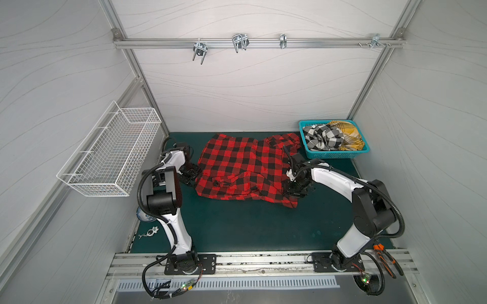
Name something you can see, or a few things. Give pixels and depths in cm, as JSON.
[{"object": "aluminium cross rail", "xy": [117, 42], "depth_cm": 78.7}, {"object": "black white plaid shirt", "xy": [317, 137], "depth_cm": 112.6}, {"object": "white wire basket", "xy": [109, 159], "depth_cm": 70.1}, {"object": "teal plastic basket", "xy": [315, 154], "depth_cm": 105.6}, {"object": "aluminium base rail", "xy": [124, 265], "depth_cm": 76.0}, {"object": "small metal clamp piece", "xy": [150, 232], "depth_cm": 81.8}]
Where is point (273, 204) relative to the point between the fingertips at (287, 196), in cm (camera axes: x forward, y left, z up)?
1.8, 6.8, -4.3
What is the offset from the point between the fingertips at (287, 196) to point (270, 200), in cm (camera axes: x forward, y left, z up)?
3.6, 8.1, -3.0
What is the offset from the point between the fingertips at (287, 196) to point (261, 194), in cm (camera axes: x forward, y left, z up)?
2.4, 12.6, 0.3
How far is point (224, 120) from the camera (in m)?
1.200
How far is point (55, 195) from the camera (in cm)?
52.1
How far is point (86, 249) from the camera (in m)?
0.643
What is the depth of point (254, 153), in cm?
111.7
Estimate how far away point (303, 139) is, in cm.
107.5
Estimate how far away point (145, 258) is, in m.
0.780
